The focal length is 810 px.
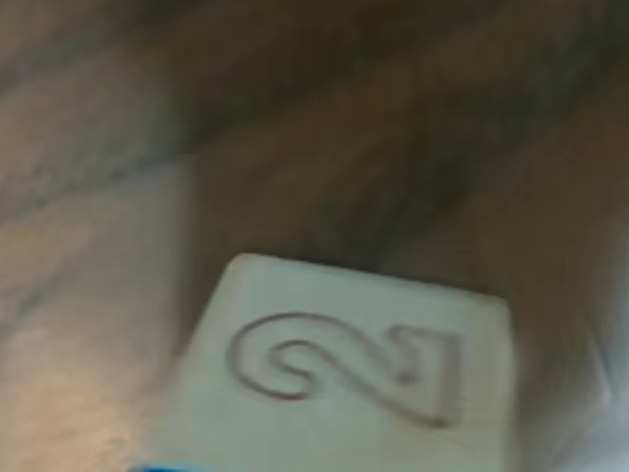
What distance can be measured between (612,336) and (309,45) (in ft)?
0.137

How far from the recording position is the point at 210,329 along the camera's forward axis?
0.077 m

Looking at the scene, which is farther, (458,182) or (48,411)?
(48,411)

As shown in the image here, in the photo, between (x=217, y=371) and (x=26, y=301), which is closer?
(x=217, y=371)

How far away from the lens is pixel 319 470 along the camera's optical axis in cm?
6.6

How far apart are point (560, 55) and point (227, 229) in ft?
0.121

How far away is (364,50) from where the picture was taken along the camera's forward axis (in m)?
0.073

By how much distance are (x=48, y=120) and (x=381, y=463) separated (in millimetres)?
48

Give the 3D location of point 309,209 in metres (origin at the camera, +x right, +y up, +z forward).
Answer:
(-0.001, 0.003, 0.082)

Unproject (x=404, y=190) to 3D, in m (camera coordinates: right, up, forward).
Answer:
(0.009, 0.004, 0.079)

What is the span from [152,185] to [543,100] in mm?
40

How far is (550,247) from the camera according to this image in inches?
3.09

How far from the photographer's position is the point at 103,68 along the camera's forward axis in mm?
79

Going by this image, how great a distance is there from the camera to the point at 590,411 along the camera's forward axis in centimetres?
8.7

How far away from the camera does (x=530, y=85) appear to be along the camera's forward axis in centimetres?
7.1

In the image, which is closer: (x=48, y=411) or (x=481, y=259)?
(x=481, y=259)

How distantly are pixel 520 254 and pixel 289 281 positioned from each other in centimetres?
2.3

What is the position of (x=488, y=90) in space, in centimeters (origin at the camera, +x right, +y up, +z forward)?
(1.5, 1.3, 7.2)

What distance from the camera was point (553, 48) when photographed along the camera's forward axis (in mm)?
69

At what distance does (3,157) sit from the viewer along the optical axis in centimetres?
8.6
